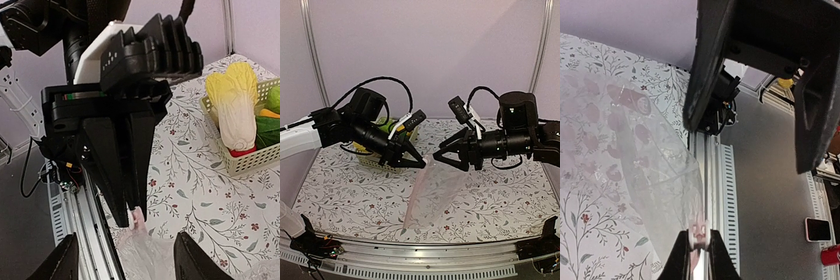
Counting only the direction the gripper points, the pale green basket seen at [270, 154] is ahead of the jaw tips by 26.0 cm.
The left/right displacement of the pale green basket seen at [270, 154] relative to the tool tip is 31.7 cm to the right.
